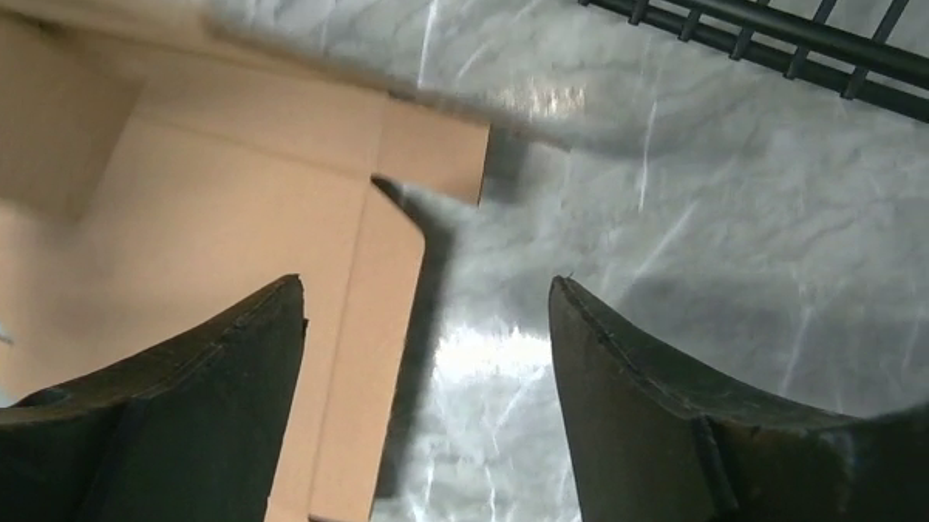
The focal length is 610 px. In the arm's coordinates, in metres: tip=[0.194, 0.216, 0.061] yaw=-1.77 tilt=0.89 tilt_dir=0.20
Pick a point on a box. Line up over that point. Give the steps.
Box: pixel (164, 161)
Going straight down, the gripper lands at: (501, 264)
Error right in the image ≈ -0.147 m
Error up in the image ≈ 0.034 m
Image right, in the arm's axes = (cos(yaw), sin(yaw)) = (cos(-1.77), sin(-1.77)) = (-0.198, -0.980)
Image up, in the arm's axes = (-sin(yaw), cos(yaw)) = (0.980, -0.198)
Move = error right · image right + error up · image up = -0.147 · (-0.198, -0.980) + 0.034 · (0.980, -0.198) = (0.062, 0.137) m
New position = tip + move = (0.194, 0.216) + (0.062, 0.137) = (0.256, 0.353) m
Distance to move = √(0.062² + 0.137²) = 0.150 m
Lined up before moving (within 0.02 m)? 0.150 ≥ 0.02, so no
